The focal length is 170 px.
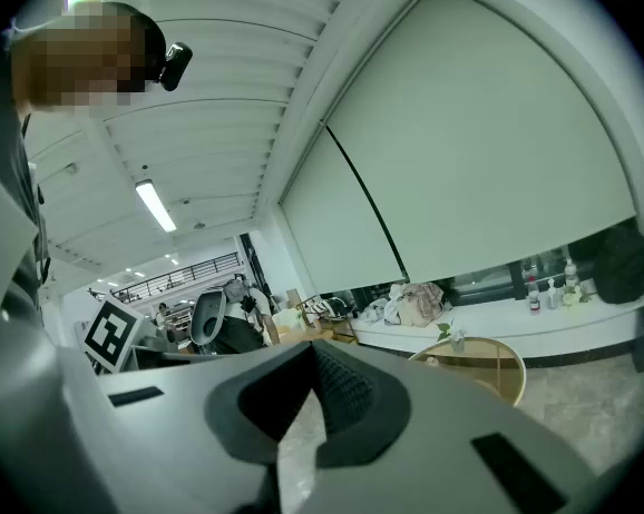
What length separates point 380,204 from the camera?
1.479 metres

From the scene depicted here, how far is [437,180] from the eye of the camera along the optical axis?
3.346 ft

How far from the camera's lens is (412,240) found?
1.327 m

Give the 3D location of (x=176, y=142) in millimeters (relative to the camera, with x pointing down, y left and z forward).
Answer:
(-1312, 1638, 1283)

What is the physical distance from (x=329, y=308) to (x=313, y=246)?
1.078m

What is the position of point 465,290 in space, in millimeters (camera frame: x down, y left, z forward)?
(305, -1295, 1244)

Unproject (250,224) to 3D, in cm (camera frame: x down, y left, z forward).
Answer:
(-79.5, 172.3, 376.5)

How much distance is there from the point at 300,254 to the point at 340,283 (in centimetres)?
103.4

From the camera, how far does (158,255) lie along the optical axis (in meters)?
2.561

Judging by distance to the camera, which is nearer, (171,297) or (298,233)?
(298,233)

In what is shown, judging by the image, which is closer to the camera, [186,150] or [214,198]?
[186,150]

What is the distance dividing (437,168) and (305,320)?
2.174 metres

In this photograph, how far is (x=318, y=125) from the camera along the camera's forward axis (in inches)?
66.94

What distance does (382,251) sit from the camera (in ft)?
5.315

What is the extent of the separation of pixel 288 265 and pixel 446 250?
2.546 m

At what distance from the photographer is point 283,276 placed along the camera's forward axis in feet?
11.364

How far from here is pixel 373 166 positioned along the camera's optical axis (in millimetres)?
1399

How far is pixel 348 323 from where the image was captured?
2.002 meters

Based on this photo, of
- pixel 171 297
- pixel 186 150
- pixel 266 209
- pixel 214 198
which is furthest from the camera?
pixel 171 297

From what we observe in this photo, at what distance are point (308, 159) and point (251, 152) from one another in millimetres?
840

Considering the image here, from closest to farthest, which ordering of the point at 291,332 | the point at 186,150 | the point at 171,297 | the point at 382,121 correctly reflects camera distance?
the point at 382,121 < the point at 186,150 < the point at 291,332 < the point at 171,297

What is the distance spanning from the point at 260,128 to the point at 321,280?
2.385 meters
